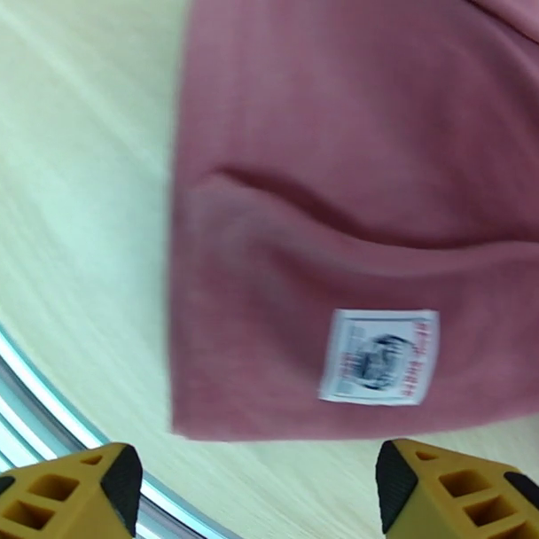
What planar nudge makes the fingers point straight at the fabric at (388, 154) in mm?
Shift 44 mm to the right and 69 mm up.
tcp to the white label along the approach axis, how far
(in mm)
Approximately 49 mm.
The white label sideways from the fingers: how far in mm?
Something like 47 mm to the right.
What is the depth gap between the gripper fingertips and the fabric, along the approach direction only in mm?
Still 65 mm.
